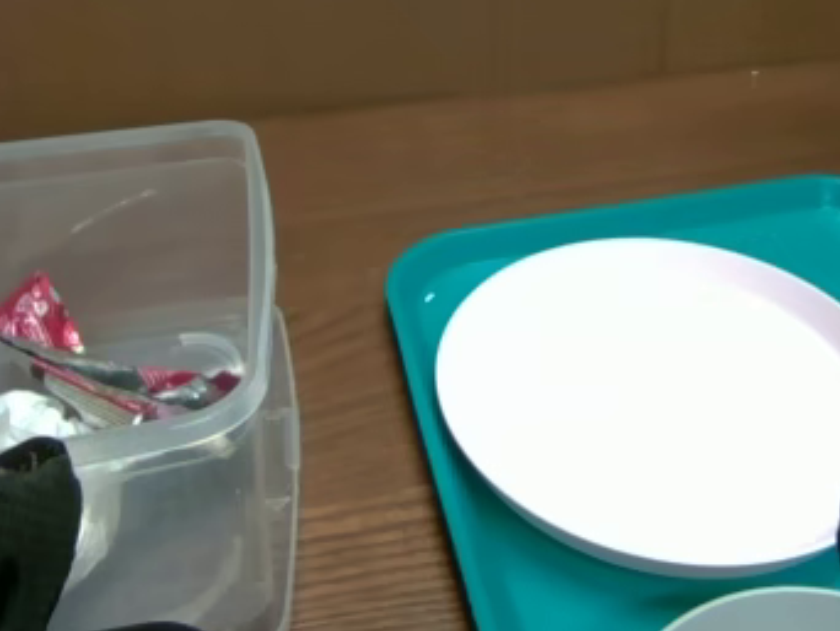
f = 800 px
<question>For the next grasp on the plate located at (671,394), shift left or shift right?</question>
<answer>I'd say right.</answer>
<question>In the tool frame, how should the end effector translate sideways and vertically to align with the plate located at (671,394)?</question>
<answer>Go 8.8cm to the right and 14.8cm down.</answer>
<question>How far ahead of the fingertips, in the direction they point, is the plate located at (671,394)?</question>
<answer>Looks like 19.5cm.</answer>
